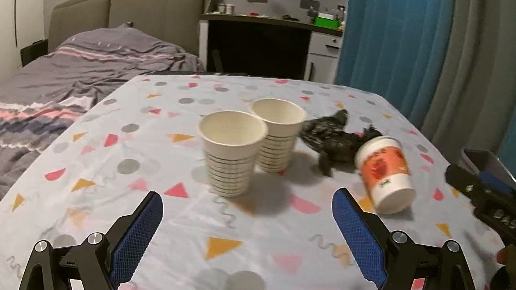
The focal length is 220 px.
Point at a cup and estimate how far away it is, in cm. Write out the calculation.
Location: (233, 135)
Edge pixels: (212, 188), (238, 111)
Size in pixels = sqrt((238 - 212)^2 + (188 - 111)^2) = 81 px
True size ≈ 8.9 cm
Depth = focal length * true size / size in pixels = 220 * 8.9 / 81 = 24.2 cm
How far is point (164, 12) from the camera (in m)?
1.43
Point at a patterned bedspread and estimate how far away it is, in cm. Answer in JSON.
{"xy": [66, 93], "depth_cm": 67.1}
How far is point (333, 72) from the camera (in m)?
1.38
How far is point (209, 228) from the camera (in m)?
0.20
